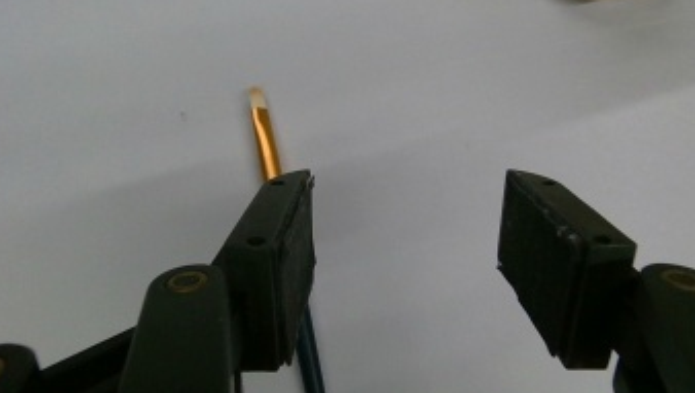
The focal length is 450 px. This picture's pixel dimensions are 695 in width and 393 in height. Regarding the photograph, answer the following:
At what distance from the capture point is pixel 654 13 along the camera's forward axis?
20.6 cm

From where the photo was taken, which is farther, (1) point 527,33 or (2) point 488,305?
(1) point 527,33

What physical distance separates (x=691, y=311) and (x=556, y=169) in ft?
0.420

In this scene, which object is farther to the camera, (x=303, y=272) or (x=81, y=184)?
(x=81, y=184)

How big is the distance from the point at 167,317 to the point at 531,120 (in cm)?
16.5

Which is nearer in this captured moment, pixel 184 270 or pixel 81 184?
pixel 184 270

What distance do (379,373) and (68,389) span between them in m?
0.108

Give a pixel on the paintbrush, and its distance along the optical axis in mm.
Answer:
(268, 145), 162 mm

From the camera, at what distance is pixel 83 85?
0.159 m

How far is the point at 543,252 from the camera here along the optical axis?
0.087 m

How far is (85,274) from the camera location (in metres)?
0.148

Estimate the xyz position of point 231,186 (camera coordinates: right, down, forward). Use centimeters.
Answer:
(-4.0, -0.4, 16.0)

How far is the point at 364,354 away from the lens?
156 mm

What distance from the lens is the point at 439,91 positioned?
7.09 inches

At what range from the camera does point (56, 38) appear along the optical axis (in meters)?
0.161

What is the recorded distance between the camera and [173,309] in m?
0.068

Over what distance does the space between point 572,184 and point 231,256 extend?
156 mm

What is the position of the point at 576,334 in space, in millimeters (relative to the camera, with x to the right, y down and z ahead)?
(42, 25, 79)
